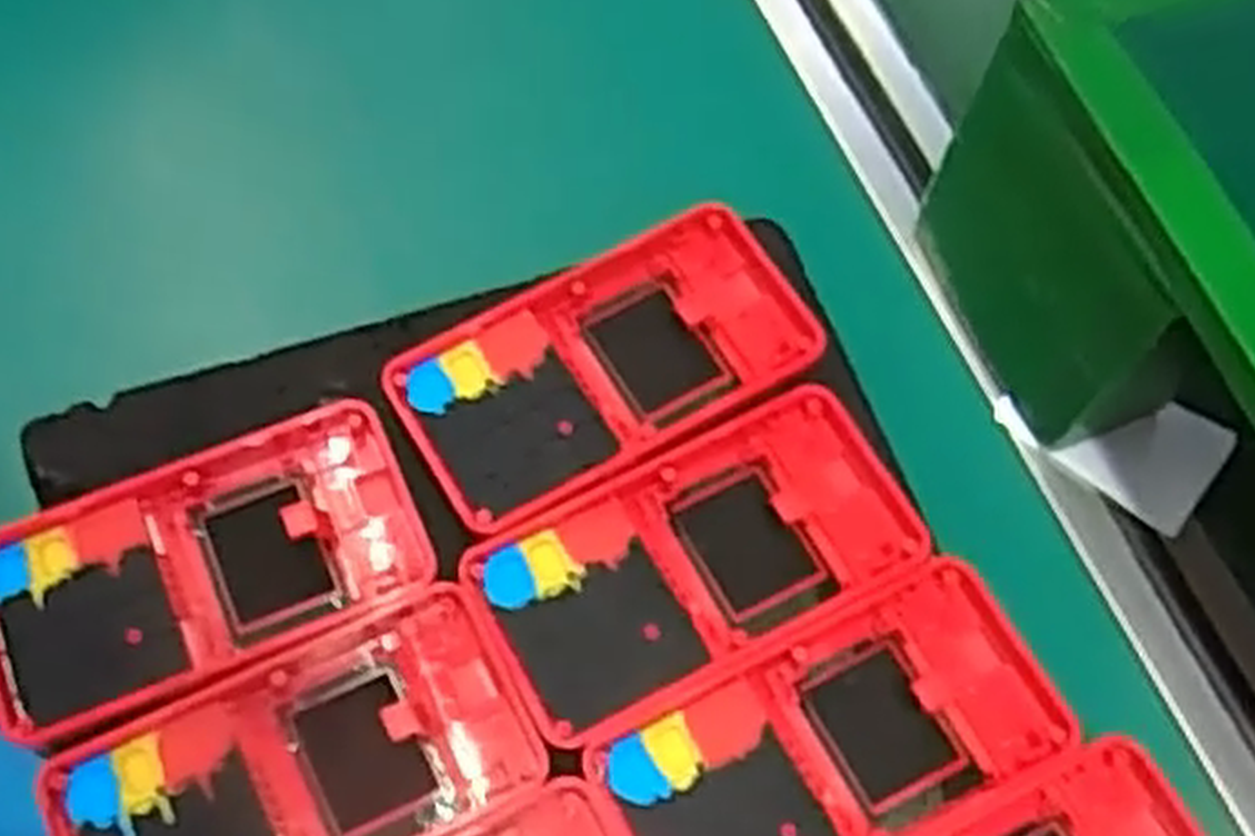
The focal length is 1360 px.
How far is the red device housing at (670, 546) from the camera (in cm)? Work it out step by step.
Edges: (510, 658), (879, 458)
True size ≈ 11.8 cm
Apparent size = √((879 − 510)² + (658 − 458)²) = 420 px
Distance from the camera = focal length × true size / apparent size = 1360 × 11.8 / 420 = 38.2 cm
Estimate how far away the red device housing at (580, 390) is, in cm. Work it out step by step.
Edges: (423, 455), (786, 274)
True size ≈ 12.0 cm
Apparent size = √((786 − 423)² + (455 − 274)²) = 406 px
Distance from the camera = focal length × true size / apparent size = 1360 × 12.0 / 406 = 40.2 cm
